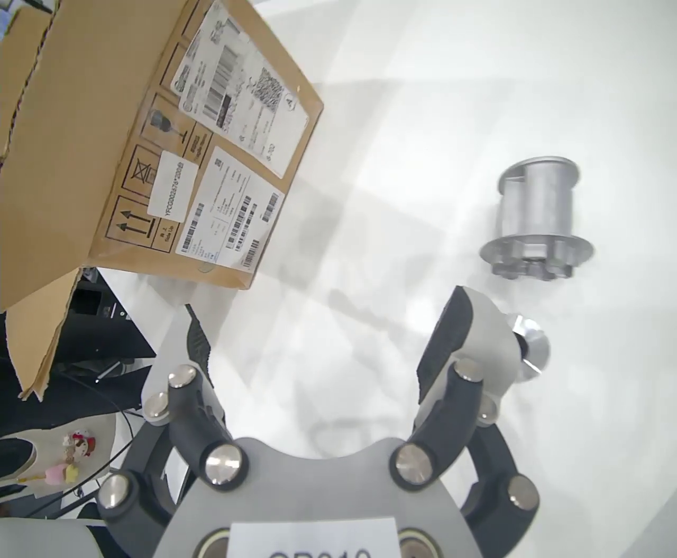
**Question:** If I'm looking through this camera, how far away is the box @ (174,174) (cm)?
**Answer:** Estimated at 19.6 cm.

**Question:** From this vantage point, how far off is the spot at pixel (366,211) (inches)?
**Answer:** About 9.8 in.

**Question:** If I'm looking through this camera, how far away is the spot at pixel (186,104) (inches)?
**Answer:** Depth: 7.2 in.

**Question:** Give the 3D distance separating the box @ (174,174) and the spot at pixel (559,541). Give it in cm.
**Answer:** That's roughly 37.6 cm.

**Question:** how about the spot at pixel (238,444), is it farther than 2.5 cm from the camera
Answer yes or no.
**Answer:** yes

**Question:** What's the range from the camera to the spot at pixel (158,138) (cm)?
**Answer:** The camera is 17.7 cm from the spot at pixel (158,138).

